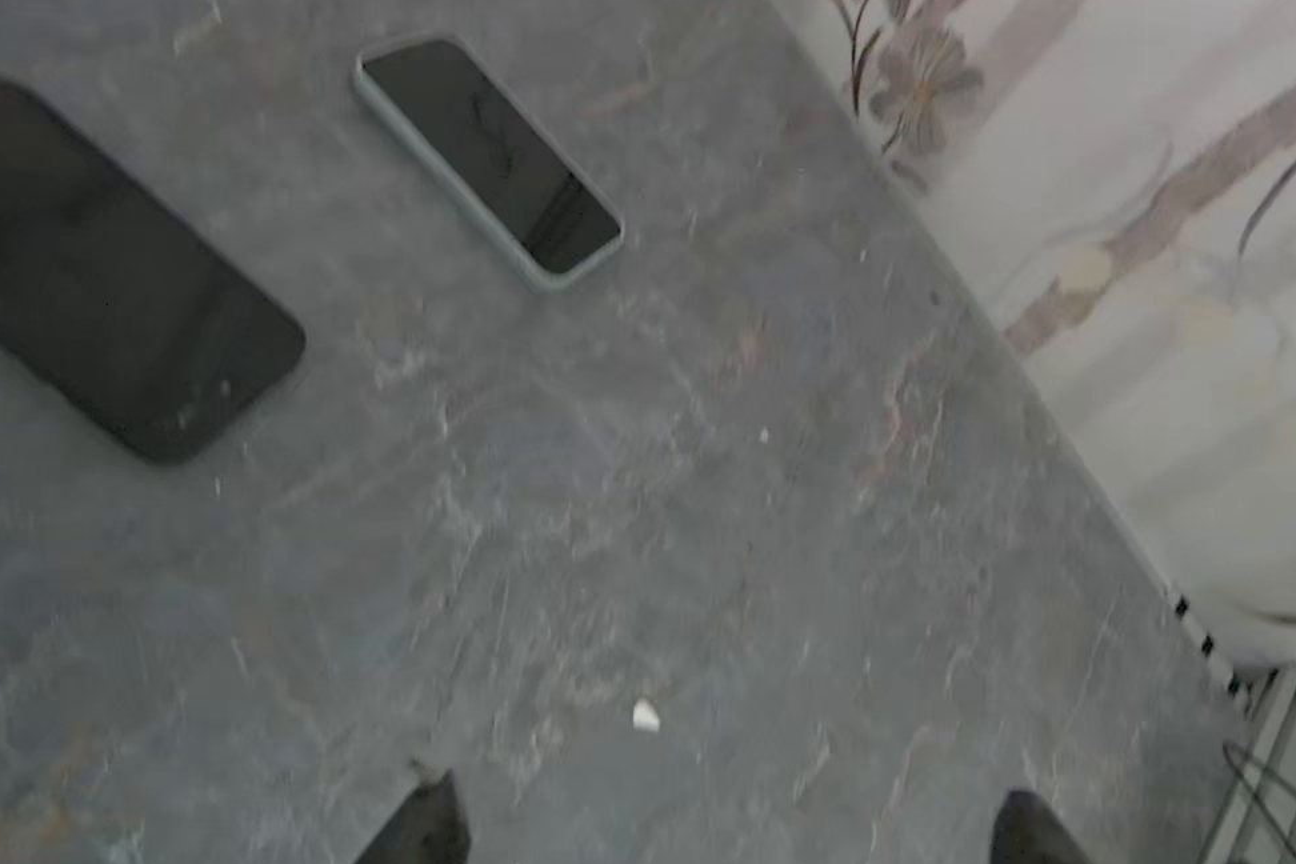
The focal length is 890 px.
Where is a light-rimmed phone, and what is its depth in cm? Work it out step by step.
Pixel: (488, 158)
Edge pixels: (389, 48), (591, 269)
Size in the image = √((591 − 389)² + (269 − 48)²) = 299 px
True size ≈ 15.2 cm
Depth = focal length × true size / size in the image = 890 × 15.2 / 299 = 45.2 cm
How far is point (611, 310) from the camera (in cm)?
47.4
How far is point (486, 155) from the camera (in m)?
0.47
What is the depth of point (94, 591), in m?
0.28
